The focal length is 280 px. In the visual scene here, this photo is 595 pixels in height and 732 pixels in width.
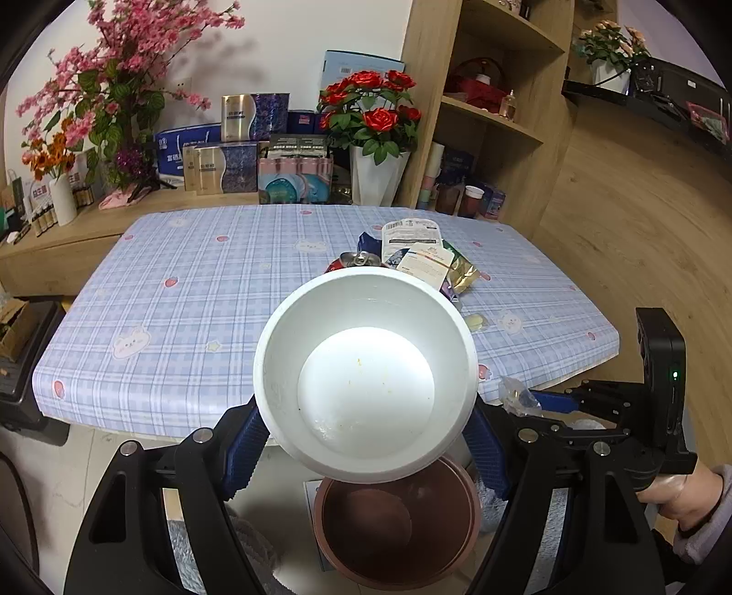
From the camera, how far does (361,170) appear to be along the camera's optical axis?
729 mm

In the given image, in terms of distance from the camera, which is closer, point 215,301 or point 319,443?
point 319,443

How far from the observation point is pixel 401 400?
113 mm

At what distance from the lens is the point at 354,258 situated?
34.6cm

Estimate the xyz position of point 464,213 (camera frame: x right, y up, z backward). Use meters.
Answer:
(0.346, 0.311, -0.891)

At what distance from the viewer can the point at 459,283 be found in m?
0.475

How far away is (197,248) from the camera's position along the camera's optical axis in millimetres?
486

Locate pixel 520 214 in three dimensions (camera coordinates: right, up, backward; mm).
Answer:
(564, 321, -865)

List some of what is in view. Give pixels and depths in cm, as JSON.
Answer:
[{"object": "wooden shelf", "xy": [492, 118], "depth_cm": 61.7}, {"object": "white paper bowl", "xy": [366, 370], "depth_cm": 12.2}, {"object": "brown bin", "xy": [395, 525], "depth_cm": 48.4}]

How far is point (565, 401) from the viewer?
195 millimetres

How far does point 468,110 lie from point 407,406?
831 mm

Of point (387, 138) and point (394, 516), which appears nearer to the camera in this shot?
point (394, 516)

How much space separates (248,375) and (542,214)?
1073 millimetres

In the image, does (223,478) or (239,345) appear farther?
(239,345)

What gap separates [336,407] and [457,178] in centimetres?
114.1

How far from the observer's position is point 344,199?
2.743 ft

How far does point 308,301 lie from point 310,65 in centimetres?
104.7

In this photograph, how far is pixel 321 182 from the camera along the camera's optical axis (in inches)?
27.37
